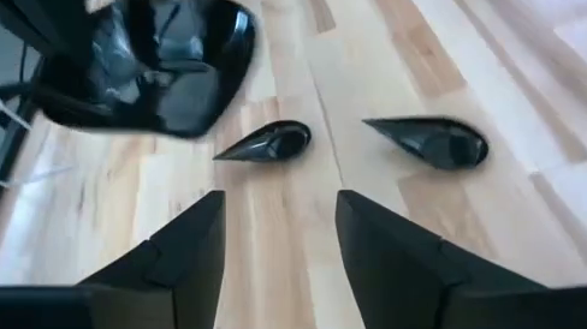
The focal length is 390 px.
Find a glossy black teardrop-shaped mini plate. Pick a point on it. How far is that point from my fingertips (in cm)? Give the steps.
Where the fingertips would meet: pixel (284, 211), depth ≈ 11.0 cm
Glossy black teardrop-shaped mini plate: pixel (436, 138), depth ≈ 32.6 cm
Ahead = object depth − fingertip depth = 32.6 − 11.0 = 21.6 cm
Right of the fingertips ≈ 14.8 cm
Down from the fingertips ≈ -2.3 cm
Distance = √(ahead² + right² + down²) = √(21.6² + 14.8² + (-2.3)²) = 26.3 cm
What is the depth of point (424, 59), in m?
0.399
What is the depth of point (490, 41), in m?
0.380
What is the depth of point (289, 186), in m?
0.372
